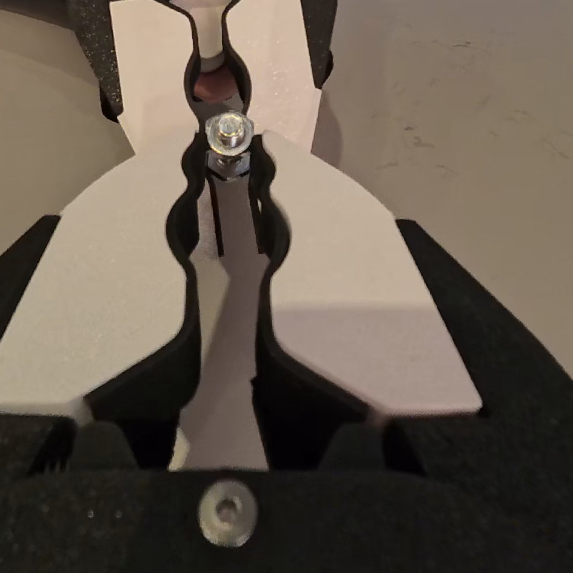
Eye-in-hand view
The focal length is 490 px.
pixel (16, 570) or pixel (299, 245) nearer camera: Pixel (16, 570).
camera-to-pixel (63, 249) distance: 0.083 m.
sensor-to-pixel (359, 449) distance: 0.065 m.
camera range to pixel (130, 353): 0.070 m.
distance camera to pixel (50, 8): 0.301 m.
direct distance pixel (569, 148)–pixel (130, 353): 0.290 m.
